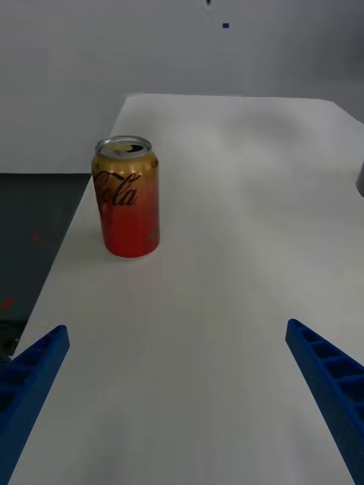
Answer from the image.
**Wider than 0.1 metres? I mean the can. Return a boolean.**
False

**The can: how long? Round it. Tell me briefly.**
Around 0.13 metres long.

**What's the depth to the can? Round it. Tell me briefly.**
Looks like 0.27 metres.

